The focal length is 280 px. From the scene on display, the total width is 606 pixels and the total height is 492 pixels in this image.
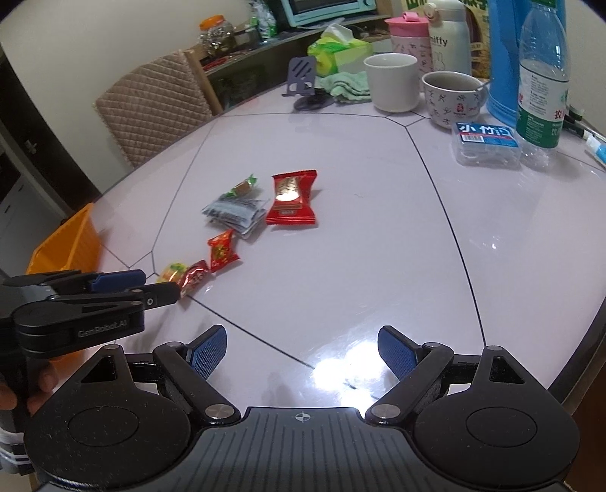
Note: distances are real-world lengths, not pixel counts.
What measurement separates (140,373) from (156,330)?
0.748ft

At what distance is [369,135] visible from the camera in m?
0.369

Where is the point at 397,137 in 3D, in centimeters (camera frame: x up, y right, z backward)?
(17.3, 13.2, -35.2)

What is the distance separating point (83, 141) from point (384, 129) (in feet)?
4.722

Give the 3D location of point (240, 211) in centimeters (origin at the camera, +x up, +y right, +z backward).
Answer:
(5.6, -6.9, -30.7)

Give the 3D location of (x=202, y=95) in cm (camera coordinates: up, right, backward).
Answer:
(69.0, -41.8, -97.8)

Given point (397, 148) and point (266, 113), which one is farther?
point (266, 113)

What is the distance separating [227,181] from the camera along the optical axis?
39.7cm

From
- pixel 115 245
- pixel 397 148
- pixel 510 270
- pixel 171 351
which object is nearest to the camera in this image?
pixel 171 351

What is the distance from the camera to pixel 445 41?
0.291 m

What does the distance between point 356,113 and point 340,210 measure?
0.227 meters

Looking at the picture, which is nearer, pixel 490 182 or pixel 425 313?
pixel 425 313

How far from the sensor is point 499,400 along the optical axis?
0.052 meters

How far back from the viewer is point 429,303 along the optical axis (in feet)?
0.706

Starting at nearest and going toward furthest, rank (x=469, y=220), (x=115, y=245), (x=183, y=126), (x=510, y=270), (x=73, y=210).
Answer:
1. (x=510, y=270)
2. (x=469, y=220)
3. (x=115, y=245)
4. (x=183, y=126)
5. (x=73, y=210)

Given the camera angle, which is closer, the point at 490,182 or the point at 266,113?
the point at 490,182

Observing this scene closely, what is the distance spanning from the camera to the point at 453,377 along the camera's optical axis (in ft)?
0.259

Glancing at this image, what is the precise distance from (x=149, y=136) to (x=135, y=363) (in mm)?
1229

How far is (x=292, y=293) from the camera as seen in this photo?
0.845 feet

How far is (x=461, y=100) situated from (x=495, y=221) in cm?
17.0

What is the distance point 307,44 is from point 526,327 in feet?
4.754

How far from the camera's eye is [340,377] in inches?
7.97

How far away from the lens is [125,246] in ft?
1.270
